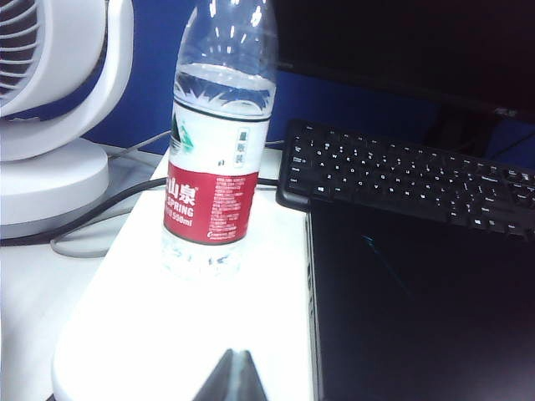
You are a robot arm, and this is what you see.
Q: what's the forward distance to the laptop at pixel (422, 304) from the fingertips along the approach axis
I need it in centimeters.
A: about 14.8 centimeters
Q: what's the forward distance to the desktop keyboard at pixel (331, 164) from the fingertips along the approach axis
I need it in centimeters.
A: about 35.7 centimeters
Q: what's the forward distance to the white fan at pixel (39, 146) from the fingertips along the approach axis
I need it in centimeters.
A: about 27.2 centimeters
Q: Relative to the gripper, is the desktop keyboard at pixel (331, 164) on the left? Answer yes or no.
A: no
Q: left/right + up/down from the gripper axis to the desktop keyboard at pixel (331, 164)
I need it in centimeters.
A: right: 7.4 centimeters / down: 10.3 centimeters
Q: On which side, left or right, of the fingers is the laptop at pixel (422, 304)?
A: right
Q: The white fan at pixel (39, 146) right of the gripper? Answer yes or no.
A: no
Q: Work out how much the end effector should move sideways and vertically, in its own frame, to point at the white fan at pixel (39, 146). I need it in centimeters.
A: left: 21.4 centimeters / down: 4.9 centimeters
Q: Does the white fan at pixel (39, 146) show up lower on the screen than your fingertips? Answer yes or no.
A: no
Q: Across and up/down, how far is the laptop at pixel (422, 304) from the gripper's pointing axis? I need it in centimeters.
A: right: 11.8 centimeters / down: 12.5 centimeters
